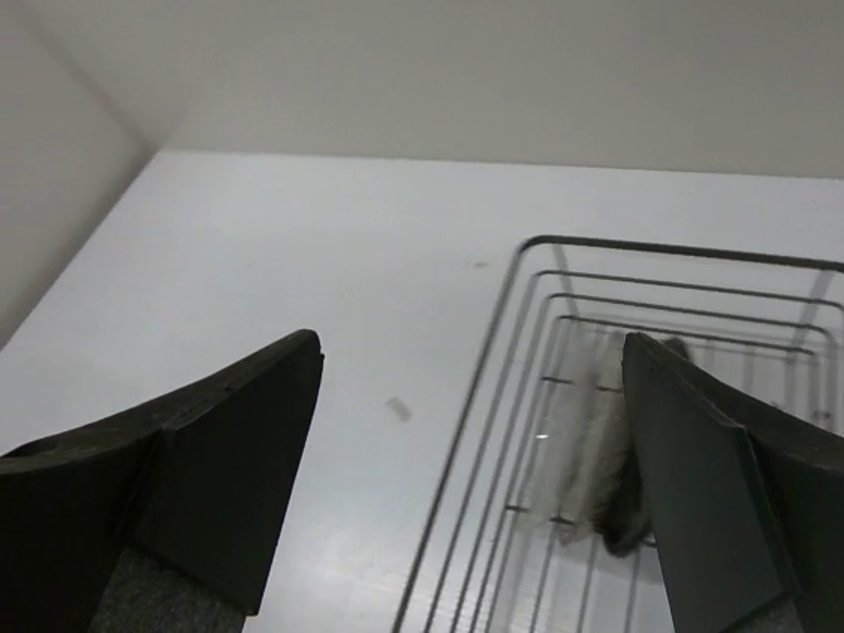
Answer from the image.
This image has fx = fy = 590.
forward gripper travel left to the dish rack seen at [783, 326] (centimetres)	20.1
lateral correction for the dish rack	right
